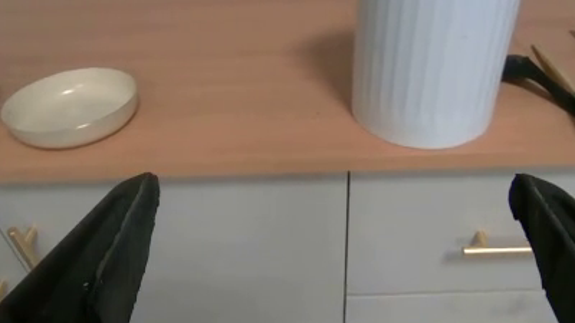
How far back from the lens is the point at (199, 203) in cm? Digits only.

48.5

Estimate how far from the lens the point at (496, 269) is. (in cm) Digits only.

54.6

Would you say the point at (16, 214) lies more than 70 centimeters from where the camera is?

No.

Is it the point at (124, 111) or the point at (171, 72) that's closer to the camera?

point at (124, 111)

